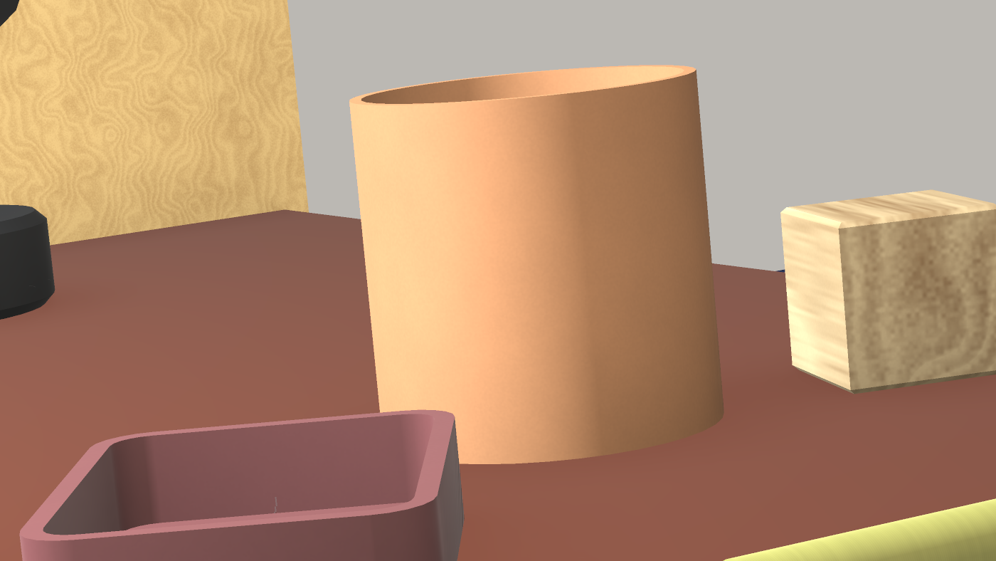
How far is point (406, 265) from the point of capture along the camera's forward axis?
2.276 feet

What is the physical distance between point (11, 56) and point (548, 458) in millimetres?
601

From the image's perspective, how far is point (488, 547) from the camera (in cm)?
60.4

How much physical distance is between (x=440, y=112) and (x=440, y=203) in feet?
0.072

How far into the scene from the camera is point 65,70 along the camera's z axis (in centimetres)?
123.9

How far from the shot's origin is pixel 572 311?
2.236 ft

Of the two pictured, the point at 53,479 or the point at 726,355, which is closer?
the point at 53,479

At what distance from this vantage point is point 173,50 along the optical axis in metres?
1.264

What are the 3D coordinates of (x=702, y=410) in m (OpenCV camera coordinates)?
(0.051, 0.032, 0.705)

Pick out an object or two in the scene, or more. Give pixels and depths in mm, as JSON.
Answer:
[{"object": "block", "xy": [891, 289], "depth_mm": 733}, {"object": "mug", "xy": [542, 259], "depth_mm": 679}]

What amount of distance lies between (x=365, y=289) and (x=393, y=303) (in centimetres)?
31.3

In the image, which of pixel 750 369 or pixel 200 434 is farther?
pixel 750 369

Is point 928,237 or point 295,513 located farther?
point 928,237

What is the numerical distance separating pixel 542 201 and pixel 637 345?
43mm

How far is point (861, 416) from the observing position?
2.315 feet

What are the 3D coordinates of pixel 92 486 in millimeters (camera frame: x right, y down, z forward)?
(-87, 44, 609)

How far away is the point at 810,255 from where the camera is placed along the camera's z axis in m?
0.751

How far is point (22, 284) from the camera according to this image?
1025 millimetres
